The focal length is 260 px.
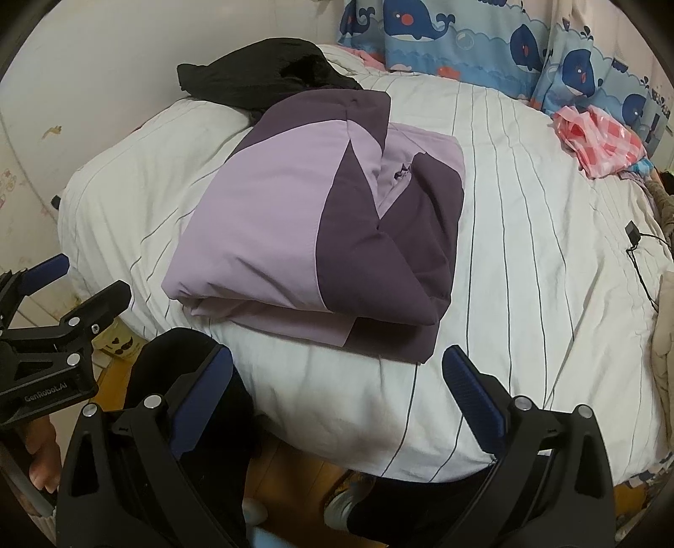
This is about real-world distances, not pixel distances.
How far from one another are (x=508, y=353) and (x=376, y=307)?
18.5 centimetres

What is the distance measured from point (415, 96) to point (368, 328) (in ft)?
3.031

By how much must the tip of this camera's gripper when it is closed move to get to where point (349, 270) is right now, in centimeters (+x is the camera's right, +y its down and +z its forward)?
(0.7, -4.0, 3.9)

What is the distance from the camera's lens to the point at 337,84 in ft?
2.369

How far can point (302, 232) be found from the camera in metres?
0.181

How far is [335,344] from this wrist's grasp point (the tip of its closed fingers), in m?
0.097

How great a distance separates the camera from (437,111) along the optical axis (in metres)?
0.706

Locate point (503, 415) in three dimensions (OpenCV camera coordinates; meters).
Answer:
(0.053, 0.045, 0.061)

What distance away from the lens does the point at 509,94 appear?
0.744 metres

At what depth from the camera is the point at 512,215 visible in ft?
1.199

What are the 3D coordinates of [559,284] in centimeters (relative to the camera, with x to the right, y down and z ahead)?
(31.8, 1.3, 27.2)

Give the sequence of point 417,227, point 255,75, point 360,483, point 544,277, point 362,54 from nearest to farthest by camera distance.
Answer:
point 417,227 < point 544,277 < point 360,483 < point 255,75 < point 362,54

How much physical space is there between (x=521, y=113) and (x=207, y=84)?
111.5 cm

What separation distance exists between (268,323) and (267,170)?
0.473ft

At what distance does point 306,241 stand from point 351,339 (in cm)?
9.5

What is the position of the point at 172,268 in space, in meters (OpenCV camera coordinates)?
(-0.156, -0.007, 0.211)

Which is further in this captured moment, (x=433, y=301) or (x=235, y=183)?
(x=235, y=183)

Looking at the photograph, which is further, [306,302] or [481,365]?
[481,365]

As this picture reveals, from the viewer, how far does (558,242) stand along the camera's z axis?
1.049 ft

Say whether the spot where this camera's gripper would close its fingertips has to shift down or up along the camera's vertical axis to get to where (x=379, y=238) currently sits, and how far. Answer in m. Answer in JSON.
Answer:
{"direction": "up", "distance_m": 0.062}

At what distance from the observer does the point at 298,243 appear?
17.7cm

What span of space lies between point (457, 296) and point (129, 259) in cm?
44.0

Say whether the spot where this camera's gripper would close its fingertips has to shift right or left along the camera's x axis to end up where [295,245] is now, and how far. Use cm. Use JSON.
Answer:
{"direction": "left", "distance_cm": 3.0}

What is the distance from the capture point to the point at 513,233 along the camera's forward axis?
0.339 metres

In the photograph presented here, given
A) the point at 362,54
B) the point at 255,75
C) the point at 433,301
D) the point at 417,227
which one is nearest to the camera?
the point at 433,301

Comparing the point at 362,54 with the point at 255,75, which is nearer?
the point at 255,75

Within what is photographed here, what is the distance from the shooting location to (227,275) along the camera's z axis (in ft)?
0.620
